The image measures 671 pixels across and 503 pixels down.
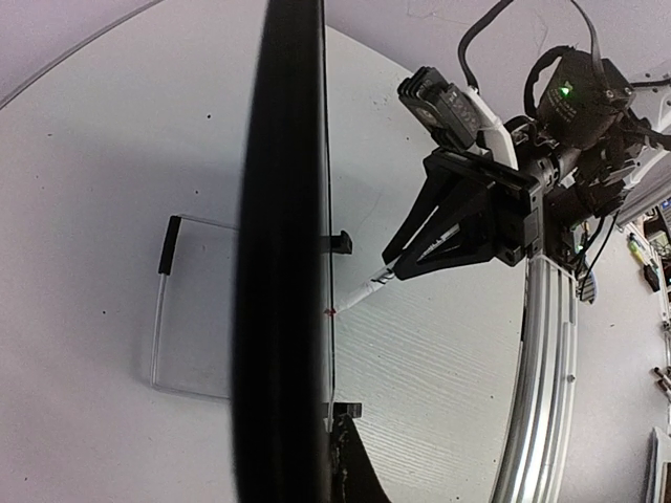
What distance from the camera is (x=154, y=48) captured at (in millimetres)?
410

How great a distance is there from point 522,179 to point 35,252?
399 mm

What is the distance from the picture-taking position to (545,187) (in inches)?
9.50

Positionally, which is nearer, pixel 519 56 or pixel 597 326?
pixel 597 326

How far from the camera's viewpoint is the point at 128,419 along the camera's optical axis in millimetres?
226

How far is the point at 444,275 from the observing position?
15.59 inches

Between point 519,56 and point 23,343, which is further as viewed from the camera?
point 519,56

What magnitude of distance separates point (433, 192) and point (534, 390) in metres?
0.295

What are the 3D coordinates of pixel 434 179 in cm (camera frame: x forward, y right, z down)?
(24.8, 7.8, -4.7)

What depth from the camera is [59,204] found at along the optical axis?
0.276 m

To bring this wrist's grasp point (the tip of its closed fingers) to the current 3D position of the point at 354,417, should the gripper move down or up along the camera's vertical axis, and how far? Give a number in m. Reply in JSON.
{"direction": "down", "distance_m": 0.096}

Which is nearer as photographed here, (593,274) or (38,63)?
(38,63)

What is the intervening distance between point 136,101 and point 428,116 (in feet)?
1.115

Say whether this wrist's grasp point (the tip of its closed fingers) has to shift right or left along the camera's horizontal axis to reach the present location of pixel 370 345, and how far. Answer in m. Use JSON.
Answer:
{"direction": "right", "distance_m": 0.041}

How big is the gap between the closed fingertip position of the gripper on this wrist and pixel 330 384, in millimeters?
215

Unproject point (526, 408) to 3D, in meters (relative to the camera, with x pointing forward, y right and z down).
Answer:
(0.345, 0.235, 0.192)

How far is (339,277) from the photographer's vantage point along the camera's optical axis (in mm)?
347

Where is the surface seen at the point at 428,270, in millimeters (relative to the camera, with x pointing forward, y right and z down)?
(244, 72, 18)

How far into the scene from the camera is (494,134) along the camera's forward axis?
0.696 feet

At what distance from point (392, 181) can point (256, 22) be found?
361 mm

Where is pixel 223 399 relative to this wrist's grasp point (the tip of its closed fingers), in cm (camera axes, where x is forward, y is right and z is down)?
(16.8, -8.3, 7.3)

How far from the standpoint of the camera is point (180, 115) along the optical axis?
1.218ft

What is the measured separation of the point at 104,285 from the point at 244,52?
376 mm

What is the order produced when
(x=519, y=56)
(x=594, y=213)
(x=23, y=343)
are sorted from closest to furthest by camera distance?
(x=23, y=343) → (x=594, y=213) → (x=519, y=56)

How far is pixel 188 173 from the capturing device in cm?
34.2

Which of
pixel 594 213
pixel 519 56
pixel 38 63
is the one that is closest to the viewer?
pixel 38 63

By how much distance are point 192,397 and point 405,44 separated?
631 mm
